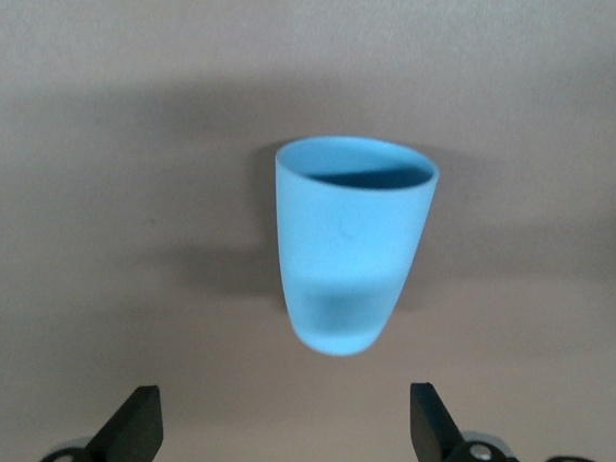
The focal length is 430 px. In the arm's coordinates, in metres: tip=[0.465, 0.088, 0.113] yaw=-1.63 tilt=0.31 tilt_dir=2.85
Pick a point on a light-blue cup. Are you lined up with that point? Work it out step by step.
Light-blue cup: at (353, 197)
Where the gripper would land: (301, 299)
Gap right in the image ≈ 0.025 m
Gap up in the image ≈ 0.061 m
Image right, in the arm's axes = (cos(yaw), sin(yaw)) = (cos(-1.63), sin(-1.63)) = (-0.059, -0.998)
Image up, in the arm's axes = (-sin(yaw), cos(yaw)) = (0.998, -0.059)
Move = gap right × image right + gap up × image up = 0.025 × (-0.059, -0.998) + 0.061 × (0.998, -0.059) = (0.059, -0.029) m
Goal = tip + move = (0.465, 0.088) + (0.059, -0.029) = (0.524, 0.059) m
Length of the move = √(0.059² + (-0.029)²) = 0.066 m
Lined up (within 0.02 m)? 0.066 ≥ 0.02, so no
